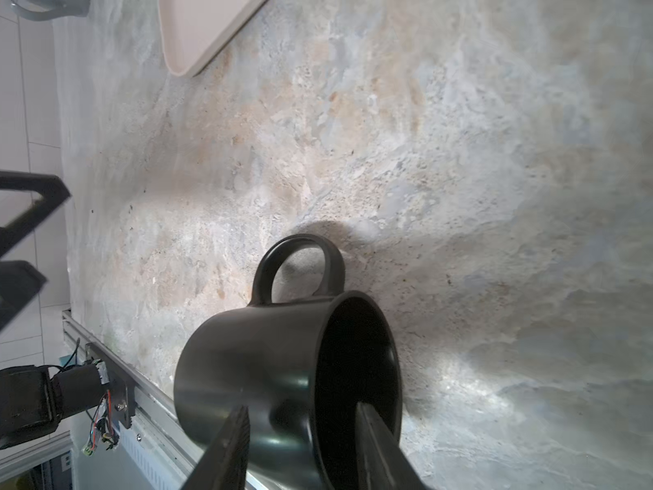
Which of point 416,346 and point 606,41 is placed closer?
point 606,41

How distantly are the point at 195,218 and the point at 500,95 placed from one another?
0.252 m

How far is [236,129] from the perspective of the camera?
229 millimetres

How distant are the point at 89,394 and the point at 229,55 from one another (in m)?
0.481

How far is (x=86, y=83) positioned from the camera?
44.2 cm

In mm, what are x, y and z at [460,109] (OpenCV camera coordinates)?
(62, -58, 138)

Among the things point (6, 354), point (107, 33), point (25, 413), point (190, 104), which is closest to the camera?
point (190, 104)

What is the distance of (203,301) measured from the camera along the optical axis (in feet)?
0.863

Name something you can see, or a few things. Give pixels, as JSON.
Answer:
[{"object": "black mug", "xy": [254, 360]}]

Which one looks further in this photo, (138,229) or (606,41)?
(138,229)

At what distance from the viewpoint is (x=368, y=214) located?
0.538 ft

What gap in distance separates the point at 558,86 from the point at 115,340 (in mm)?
559

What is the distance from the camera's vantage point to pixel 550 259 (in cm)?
12.0

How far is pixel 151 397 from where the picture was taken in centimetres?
34.1

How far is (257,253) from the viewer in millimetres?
218

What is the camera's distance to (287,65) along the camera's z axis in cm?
19.6

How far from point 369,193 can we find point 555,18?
9.5 cm

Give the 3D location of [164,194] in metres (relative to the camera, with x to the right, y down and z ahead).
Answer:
(-0.186, -0.053, 0.302)
